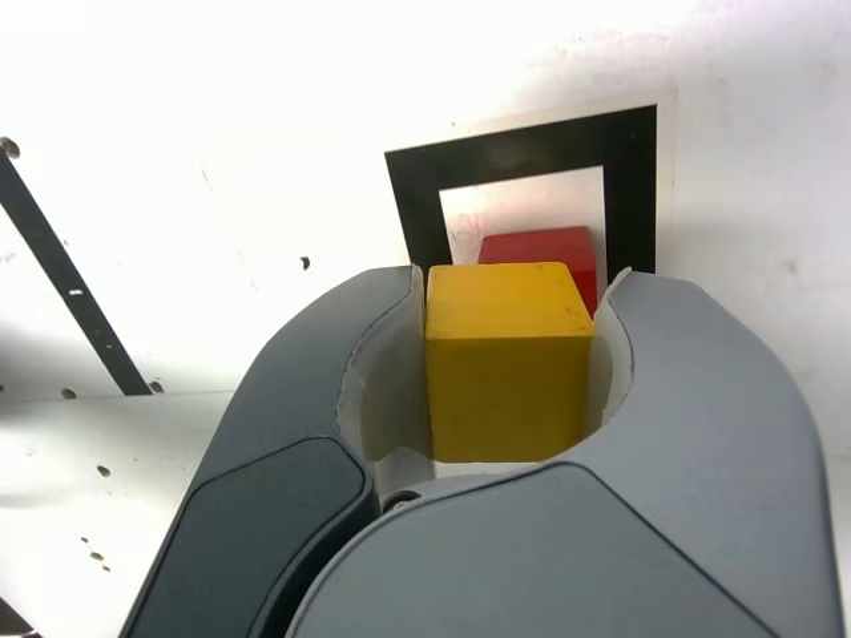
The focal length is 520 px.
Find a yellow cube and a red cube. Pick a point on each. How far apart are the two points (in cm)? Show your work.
Yellow cube: pixel (495, 392), depth ≈ 12.1 cm
Red cube: pixel (568, 246), depth ≈ 18.8 cm
Offset in the image plane ≈ 5.7 cm
Depth offset = 18.8 − 12.1 = 6.7 cm
Total distance = √(offset in the image plane² + depth offset²) = √(5.7² + 6.7²) = 8.8 cm
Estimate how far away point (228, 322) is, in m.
0.258
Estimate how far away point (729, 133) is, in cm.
17.5
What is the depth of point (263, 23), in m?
0.183
